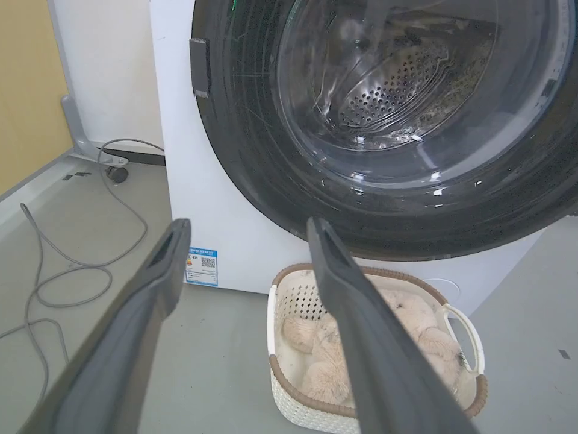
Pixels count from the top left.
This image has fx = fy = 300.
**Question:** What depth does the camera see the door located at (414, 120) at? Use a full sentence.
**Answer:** The range from the camera to the door located at (414, 120) is 17.8 inches.

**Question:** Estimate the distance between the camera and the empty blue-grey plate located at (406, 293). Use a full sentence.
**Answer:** I can't spot any empty blue-grey plate.

